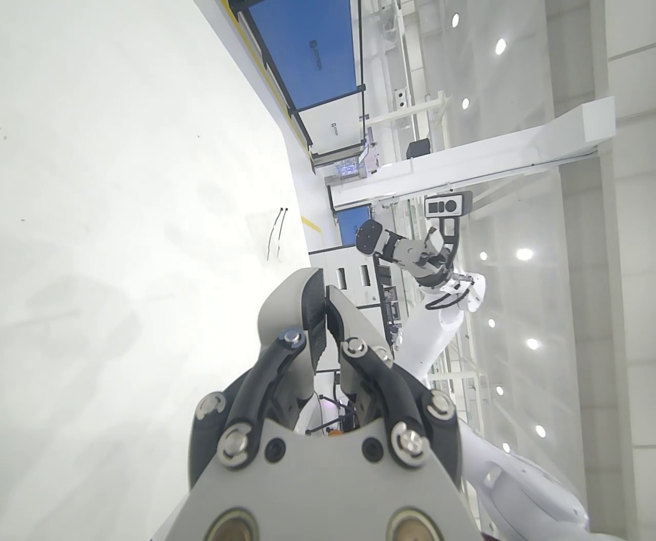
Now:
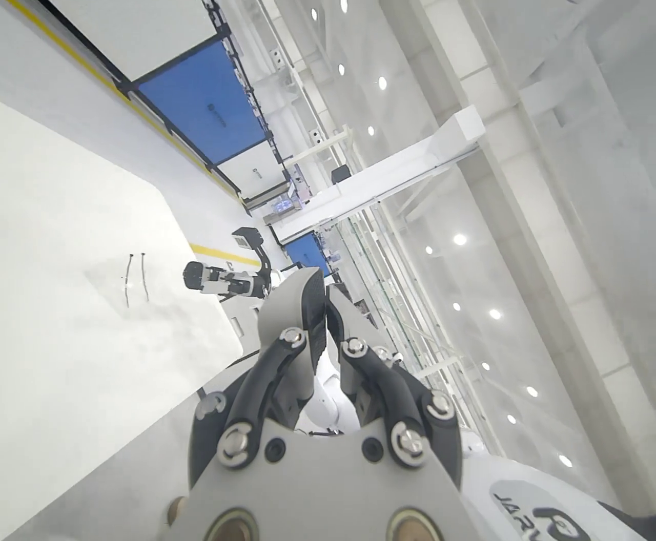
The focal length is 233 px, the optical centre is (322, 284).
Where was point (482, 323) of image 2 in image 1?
[513, 348]
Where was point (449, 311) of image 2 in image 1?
[481, 325]
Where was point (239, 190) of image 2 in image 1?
[310, 143]
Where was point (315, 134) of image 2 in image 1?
[401, 95]
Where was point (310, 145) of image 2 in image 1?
[391, 107]
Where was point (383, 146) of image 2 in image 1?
[474, 126]
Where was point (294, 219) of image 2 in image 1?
[355, 187]
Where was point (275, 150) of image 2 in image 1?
[362, 107]
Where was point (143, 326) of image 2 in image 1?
[272, 281]
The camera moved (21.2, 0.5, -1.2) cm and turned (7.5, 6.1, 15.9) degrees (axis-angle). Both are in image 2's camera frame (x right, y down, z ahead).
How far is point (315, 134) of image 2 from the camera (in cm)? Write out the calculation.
Match in image 1: (401, 95)
Lens distortion: small
Corrected for the turn = (401, 95) rotated by (-7.5, -6.1, -15.9) degrees = (324, 134)
Parallax in x = 324 - 315 = 9 px, too small to triangulate
Depth by eye ~ 460.8 cm
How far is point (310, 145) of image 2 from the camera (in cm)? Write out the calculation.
Match in image 1: (391, 107)
Lens distortion: small
Corrected for the turn = (391, 107) rotated by (-7.5, -6.1, -15.9) degrees = (319, 145)
Parallax in x = 319 - 310 = 9 px, too small to triangulate
Depth by eye ~ 467.0 cm
